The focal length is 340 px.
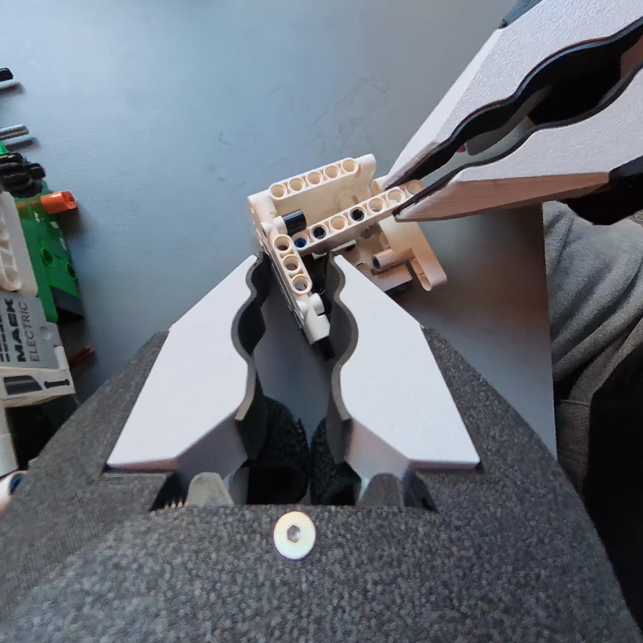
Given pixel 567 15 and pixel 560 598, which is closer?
pixel 560 598

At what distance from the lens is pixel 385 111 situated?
6.84 inches

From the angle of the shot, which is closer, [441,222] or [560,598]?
[560,598]

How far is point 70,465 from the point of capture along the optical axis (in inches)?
2.42

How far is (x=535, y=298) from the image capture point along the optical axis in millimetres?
167

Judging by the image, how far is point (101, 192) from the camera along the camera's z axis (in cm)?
14.4

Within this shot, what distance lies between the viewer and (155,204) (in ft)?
0.481

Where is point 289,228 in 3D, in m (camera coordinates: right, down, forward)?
(-0.012, -0.035, 0.123)

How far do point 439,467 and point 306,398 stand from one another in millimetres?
81

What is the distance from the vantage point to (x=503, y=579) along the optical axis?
0.050 m

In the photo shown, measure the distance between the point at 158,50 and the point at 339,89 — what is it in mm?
95

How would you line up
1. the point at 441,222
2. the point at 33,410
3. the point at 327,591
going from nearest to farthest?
the point at 327,591 → the point at 33,410 → the point at 441,222

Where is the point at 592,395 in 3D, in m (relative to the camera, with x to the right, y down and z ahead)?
(0.216, 0.058, 0.294)

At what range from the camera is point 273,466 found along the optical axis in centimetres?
12.1

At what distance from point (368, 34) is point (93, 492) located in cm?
23.5

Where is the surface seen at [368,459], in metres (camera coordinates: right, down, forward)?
(0.009, 0.028, 0.073)

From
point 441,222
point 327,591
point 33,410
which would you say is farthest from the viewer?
point 441,222

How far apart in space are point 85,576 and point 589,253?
39.3cm

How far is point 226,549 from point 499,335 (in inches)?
5.81

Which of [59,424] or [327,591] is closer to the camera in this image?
[327,591]

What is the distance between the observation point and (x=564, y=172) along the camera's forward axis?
0.361 ft

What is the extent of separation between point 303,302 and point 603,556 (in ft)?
0.291

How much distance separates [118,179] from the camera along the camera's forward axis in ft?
0.478
